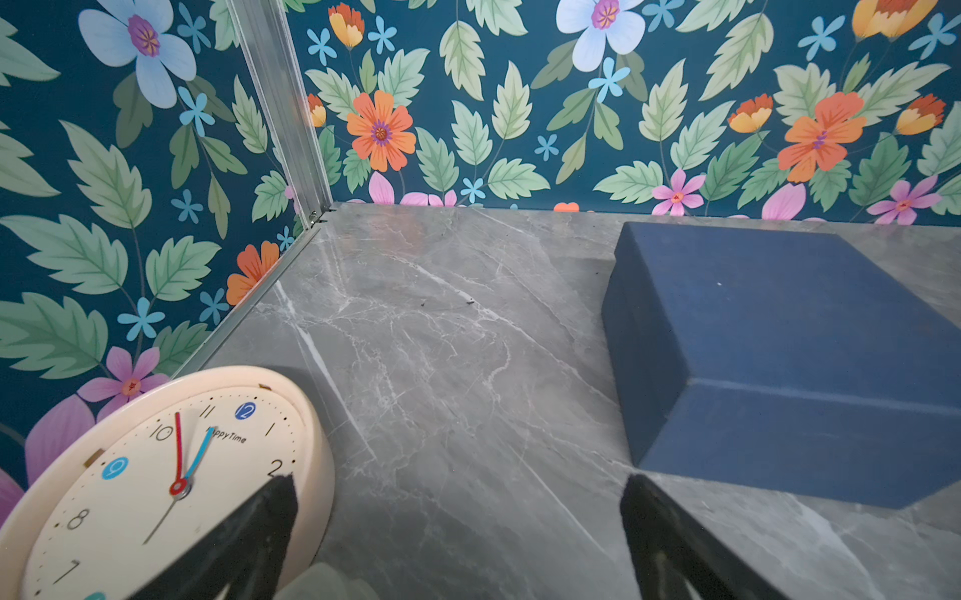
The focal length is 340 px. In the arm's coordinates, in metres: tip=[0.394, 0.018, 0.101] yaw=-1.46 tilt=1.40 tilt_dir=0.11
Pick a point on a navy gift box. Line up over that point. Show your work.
Navy gift box: pixel (789, 367)
Spot straight below the gripper: (469, 596)
Gap right in the picture ≈ 0.138 m
Gap up in the picture ≈ 0.051 m
Picture right, in the arm's axes = (cos(yaw), sin(yaw)) = (cos(-1.46), sin(-1.46)) = (0.111, -0.994)
Picture up, in the arm's axes = (-sin(yaw), cos(yaw)) = (0.994, 0.111)
Move = gap right × picture right + gap up × picture up = 0.138 × (0.111, -0.994) + 0.051 × (0.994, 0.111) = (0.066, -0.132) m
Goal = tip + move = (0.394, 0.018) + (0.066, -0.132) = (0.460, -0.114) m
Length of the move = √(0.066² + (-0.132)²) = 0.148 m
Lined up before moving (within 0.02 m)? 0.148 ≥ 0.02, so no
